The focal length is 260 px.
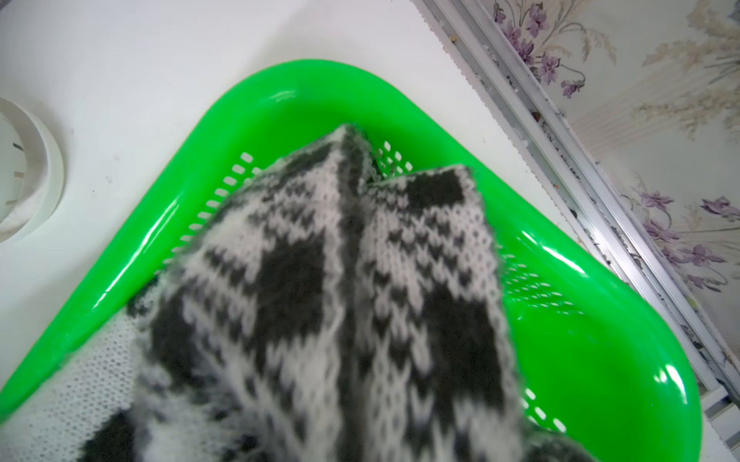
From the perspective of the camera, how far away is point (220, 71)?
215 mm

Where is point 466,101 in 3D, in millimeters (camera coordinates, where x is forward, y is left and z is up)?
(211, -78, 98)

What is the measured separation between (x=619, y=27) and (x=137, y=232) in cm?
32.1

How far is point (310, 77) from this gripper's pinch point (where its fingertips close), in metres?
0.13

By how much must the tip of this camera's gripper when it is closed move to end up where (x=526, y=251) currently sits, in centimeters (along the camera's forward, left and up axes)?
(3.1, -7.5, 4.1)

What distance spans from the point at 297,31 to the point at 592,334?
0.28m

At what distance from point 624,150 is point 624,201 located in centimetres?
5.6

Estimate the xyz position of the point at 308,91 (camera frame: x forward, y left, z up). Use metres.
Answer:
(0.131, 0.032, 0.065)

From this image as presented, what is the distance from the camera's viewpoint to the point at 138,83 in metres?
0.22

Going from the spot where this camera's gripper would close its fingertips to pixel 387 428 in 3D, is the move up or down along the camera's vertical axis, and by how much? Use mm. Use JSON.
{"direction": "up", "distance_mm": 19}

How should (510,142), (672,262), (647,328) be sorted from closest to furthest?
(647,328)
(510,142)
(672,262)

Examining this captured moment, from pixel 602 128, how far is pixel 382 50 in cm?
20.6

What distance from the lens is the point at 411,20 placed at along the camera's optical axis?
0.696 feet

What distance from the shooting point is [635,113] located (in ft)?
0.67

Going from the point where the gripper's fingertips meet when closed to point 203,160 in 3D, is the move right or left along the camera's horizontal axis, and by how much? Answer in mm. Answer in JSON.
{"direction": "left", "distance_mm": 82}

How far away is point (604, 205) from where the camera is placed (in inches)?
10.14

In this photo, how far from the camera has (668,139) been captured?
195mm

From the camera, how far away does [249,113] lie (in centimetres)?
12.8

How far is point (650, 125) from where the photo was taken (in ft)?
0.65

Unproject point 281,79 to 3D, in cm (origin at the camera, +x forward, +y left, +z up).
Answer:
(13.2, 4.5, 7.2)

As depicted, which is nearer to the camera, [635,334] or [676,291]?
[635,334]

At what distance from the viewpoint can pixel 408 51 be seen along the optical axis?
212 millimetres

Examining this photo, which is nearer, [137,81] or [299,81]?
[299,81]

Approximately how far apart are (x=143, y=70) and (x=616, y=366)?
37.9 cm

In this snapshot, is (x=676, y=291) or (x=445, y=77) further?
(x=676, y=291)

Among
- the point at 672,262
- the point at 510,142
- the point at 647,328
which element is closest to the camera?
the point at 647,328
